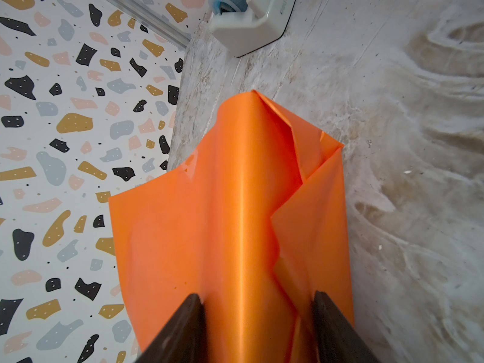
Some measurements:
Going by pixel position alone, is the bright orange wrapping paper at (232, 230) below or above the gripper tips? above
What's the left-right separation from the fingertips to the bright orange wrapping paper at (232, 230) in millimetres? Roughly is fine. 10 millimeters left
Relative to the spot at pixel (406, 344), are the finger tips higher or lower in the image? higher
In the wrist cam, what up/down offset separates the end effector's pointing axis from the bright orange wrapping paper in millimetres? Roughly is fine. 42 millimeters up
